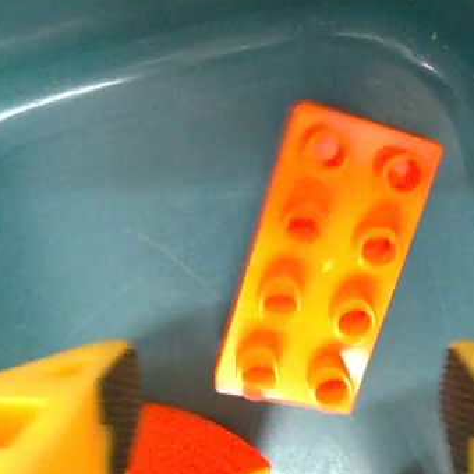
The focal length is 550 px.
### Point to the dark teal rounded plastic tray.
(46, 194)

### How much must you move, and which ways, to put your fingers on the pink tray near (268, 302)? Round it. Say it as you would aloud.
not in this picture

